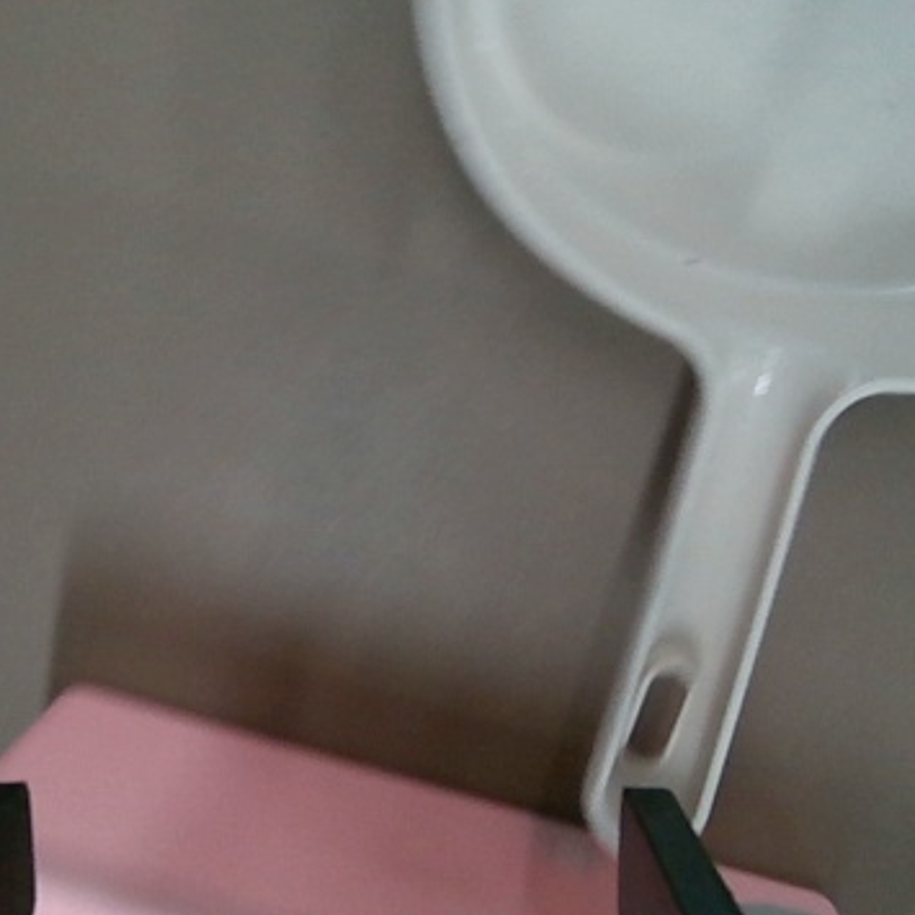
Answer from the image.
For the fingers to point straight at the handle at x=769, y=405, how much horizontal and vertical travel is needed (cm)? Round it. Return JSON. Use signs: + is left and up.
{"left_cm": -11, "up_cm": 7}
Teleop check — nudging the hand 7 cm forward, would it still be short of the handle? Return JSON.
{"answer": true}
